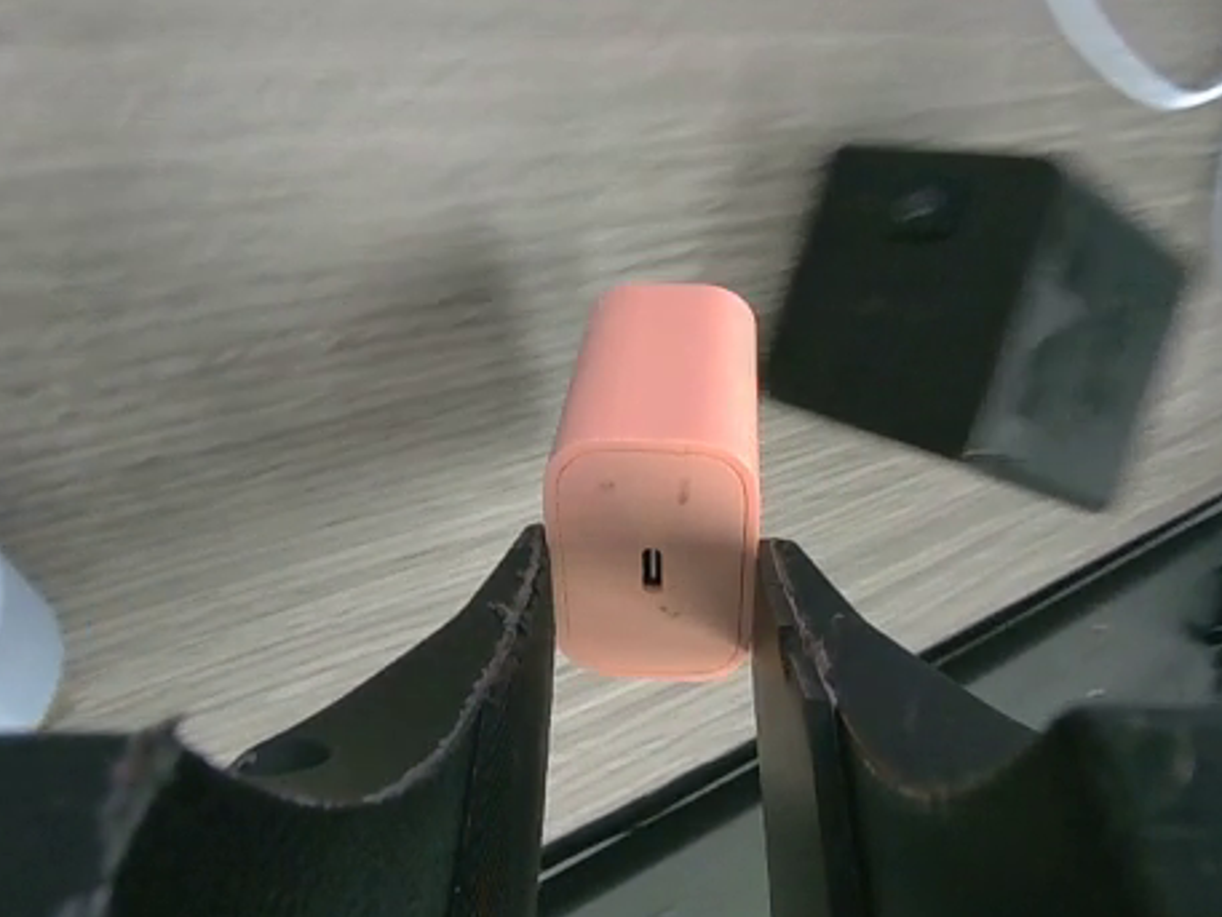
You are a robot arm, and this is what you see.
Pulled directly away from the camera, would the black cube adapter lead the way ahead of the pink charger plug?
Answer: Yes
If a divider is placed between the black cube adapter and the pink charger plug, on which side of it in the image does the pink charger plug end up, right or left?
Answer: Left
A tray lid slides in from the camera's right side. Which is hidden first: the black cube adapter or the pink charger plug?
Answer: The black cube adapter
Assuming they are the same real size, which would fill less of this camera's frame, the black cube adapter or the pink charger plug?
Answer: The black cube adapter
